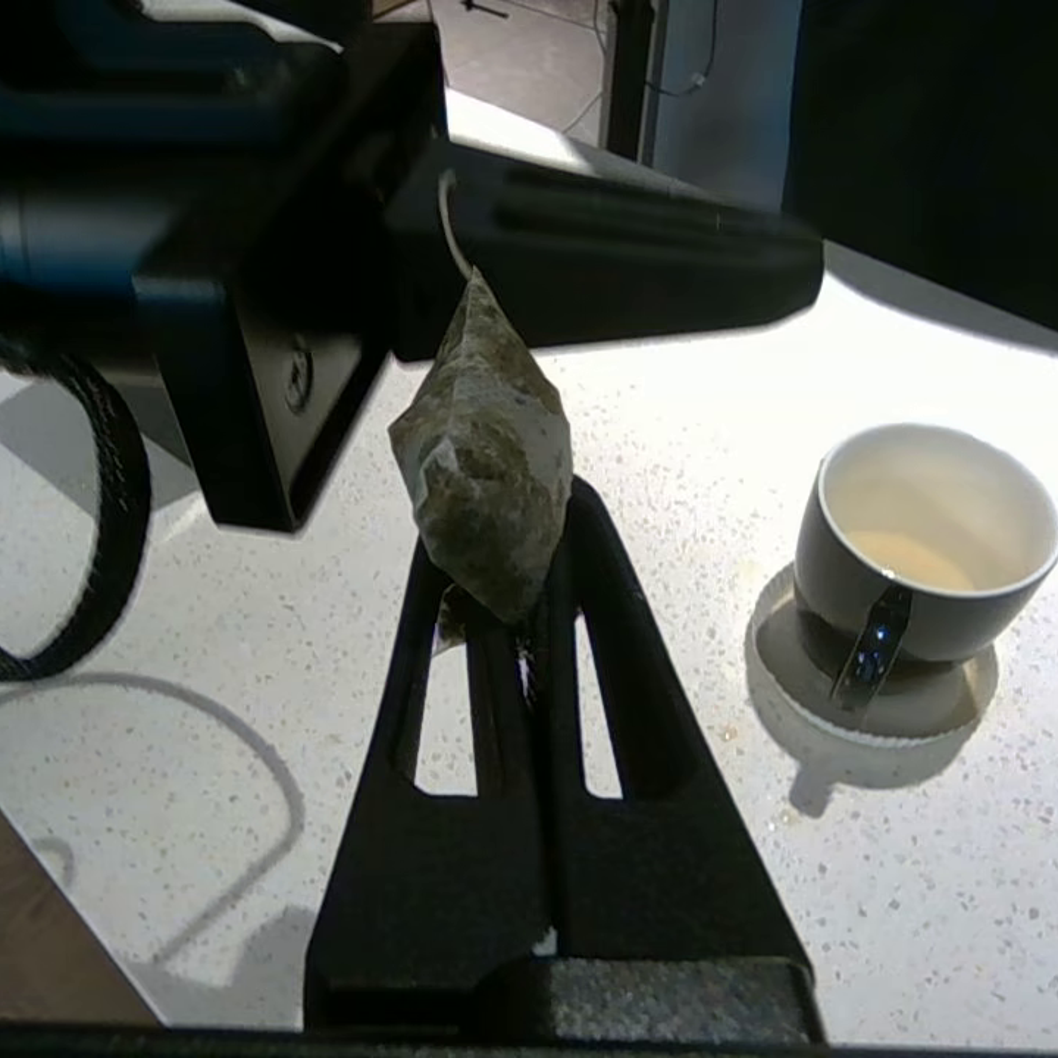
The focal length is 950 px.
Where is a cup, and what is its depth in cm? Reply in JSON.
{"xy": [932, 538], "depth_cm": 38.3}
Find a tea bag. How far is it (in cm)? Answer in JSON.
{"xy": [481, 431], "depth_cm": 9.6}
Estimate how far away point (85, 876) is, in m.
0.392
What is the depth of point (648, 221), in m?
0.168
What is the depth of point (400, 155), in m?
0.181
